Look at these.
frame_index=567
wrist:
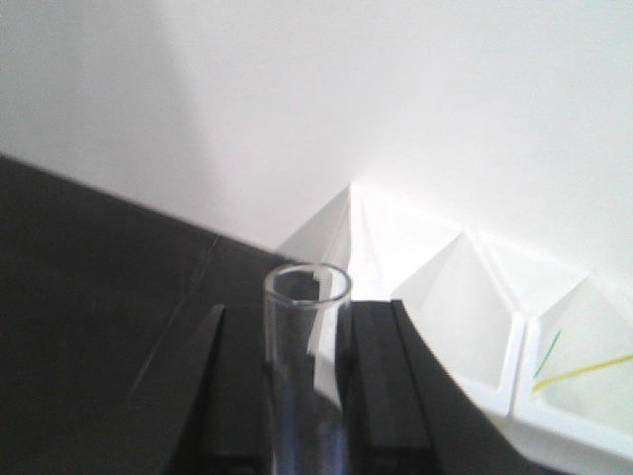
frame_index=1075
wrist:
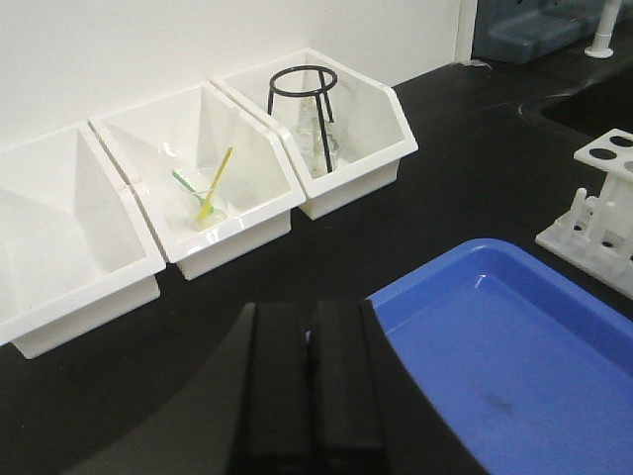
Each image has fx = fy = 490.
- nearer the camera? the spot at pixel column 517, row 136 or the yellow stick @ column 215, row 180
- The yellow stick @ column 215, row 180.
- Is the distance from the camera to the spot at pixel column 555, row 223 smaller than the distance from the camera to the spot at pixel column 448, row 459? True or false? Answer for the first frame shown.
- False.
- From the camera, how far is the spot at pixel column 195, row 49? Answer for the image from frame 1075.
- Roughly 61.9 cm.
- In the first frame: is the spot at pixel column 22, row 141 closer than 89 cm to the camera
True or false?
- True.
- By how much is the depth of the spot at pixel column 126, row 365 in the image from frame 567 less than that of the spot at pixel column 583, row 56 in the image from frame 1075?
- 47.8 cm.
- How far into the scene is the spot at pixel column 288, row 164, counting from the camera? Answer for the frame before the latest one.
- Roughly 56.8 cm.
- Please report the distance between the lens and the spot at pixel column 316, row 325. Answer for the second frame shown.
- Roughly 11.0 cm.
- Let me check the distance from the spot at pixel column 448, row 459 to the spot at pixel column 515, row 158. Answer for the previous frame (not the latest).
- Roughly 54.3 cm.
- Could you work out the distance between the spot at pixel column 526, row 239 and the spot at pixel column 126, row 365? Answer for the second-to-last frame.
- Roughly 46.6 cm.
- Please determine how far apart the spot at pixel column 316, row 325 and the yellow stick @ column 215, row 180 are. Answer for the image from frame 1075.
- Roughly 43.6 cm.
